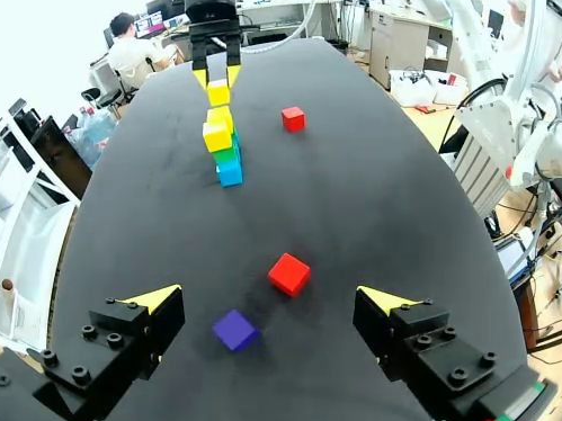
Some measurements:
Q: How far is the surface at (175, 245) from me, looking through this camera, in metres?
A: About 0.29m from the camera.
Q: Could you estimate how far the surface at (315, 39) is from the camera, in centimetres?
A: Maybe 71cm.
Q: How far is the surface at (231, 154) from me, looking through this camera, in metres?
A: Close to 0.31m.
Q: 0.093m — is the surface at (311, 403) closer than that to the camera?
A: No.
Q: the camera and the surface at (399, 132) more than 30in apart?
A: No.
